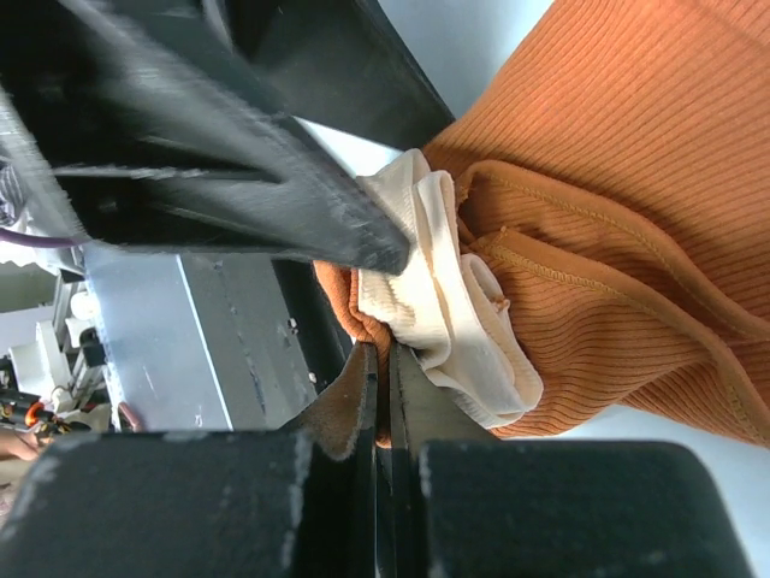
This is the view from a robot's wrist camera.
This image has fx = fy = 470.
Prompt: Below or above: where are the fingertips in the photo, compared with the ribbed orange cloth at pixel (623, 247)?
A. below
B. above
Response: A

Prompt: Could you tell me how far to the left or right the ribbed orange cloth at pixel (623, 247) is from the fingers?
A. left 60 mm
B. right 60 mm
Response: B

